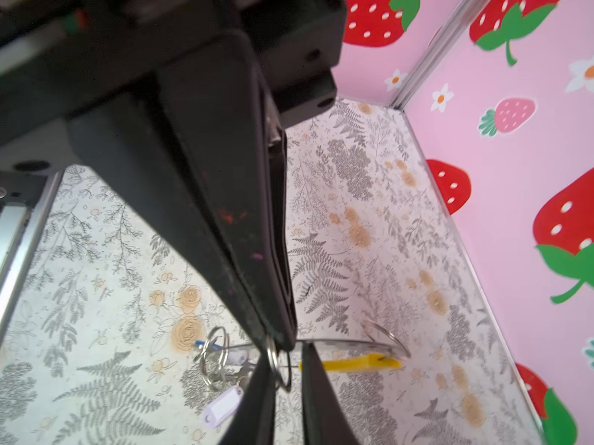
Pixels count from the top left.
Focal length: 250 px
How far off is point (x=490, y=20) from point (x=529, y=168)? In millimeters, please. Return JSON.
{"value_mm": 319}
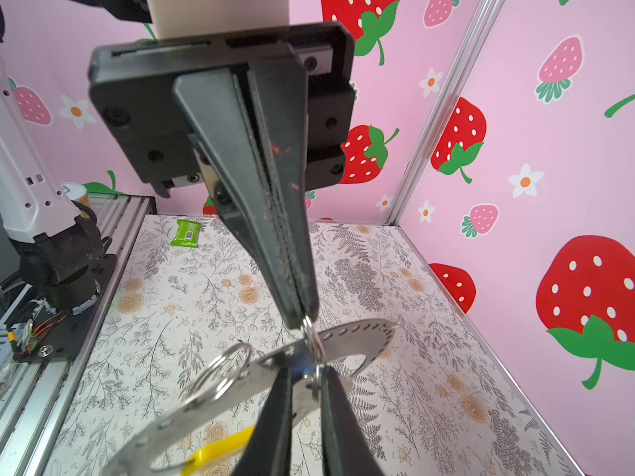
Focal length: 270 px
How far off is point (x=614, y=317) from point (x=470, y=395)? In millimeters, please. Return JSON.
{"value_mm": 241}
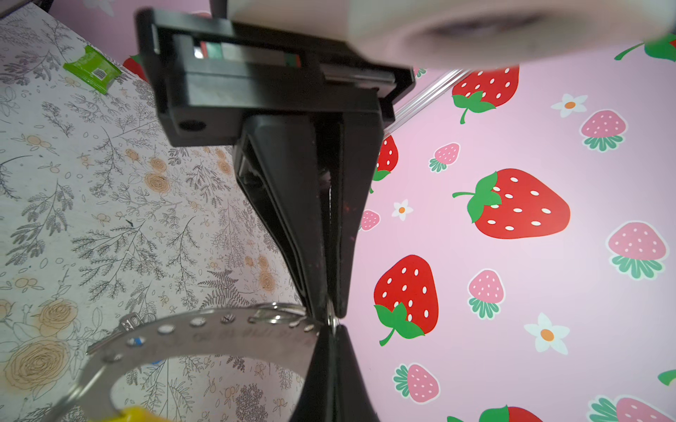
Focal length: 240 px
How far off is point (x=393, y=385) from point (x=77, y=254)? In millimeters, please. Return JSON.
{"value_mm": 611}
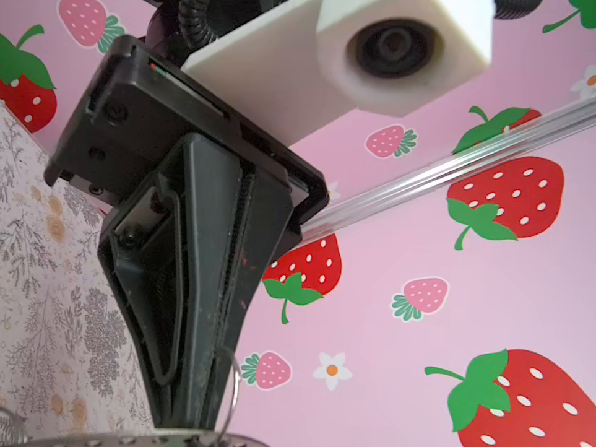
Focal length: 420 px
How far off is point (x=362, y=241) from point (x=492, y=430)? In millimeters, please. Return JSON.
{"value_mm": 367}
